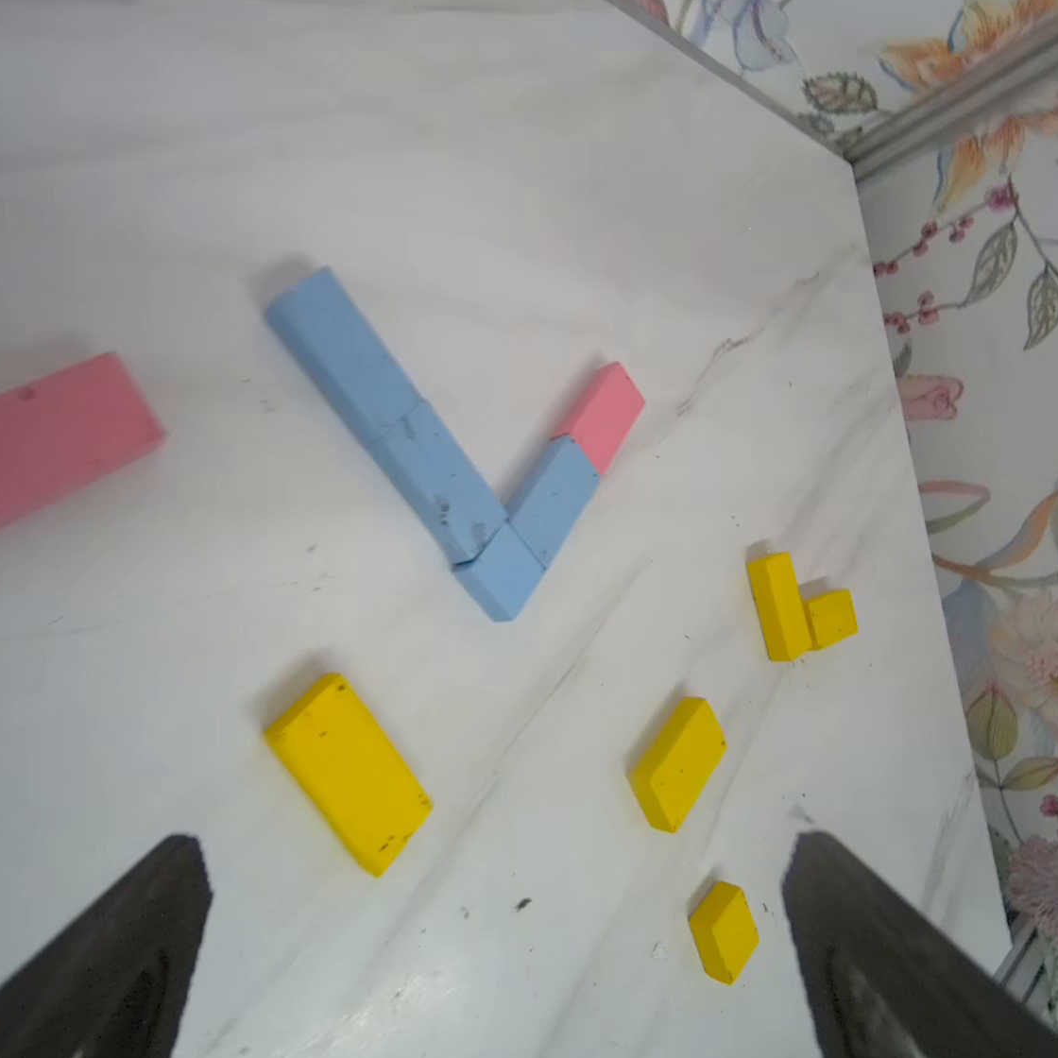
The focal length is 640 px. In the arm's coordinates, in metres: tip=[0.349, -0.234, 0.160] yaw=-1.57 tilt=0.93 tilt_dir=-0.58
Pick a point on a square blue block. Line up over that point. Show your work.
Square blue block: pixel (497, 580)
Where the gripper would land: (236, 779)
Error right in the picture ≈ 0.094 m
Error up in the picture ≈ 0.069 m
Picture right, in the arm's axes = (cos(yaw), sin(yaw)) = (cos(-1.57), sin(-1.57)) = (0.001, -1.000)
Picture up, in the arm's axes = (-sin(yaw), cos(yaw)) = (1.000, 0.001)
Move = error right × picture right + error up × picture up = 0.094 × (0.001, -1.000) + 0.069 × (1.000, 0.001) = (0.069, -0.094) m
Goal = tip + move = (0.349, -0.234) + (0.069, -0.094) = (0.418, -0.328) m
Distance to move = √(0.069² + (-0.094)²) = 0.117 m
Lined up to begin with (within 0.02 m)? 0.117 ≥ 0.02, so no
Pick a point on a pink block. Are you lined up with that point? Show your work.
Pink block: pixel (605, 418)
Where the gripper would land: (236, 779)
Error right in the picture ≈ 0.162 m
Error up in the picture ≈ 0.154 m
Picture right, in the arm's axes = (cos(yaw), sin(yaw)) = (cos(-1.57), sin(-1.57)) = (0.001, -1.000)
Picture up, in the arm's axes = (-sin(yaw), cos(yaw)) = (1.000, 0.001)
Move = error right × picture right + error up × picture up = 0.162 × (0.001, -1.000) + 0.154 × (1.000, 0.001) = (0.154, -0.162) m
Goal = tip + move = (0.349, -0.234) + (0.154, -0.162) = (0.503, -0.396) m
Distance to move = √(0.154² + (-0.162)²) = 0.224 m
Lined up (within 0.02 m)? 0.224 ≥ 0.02, so no
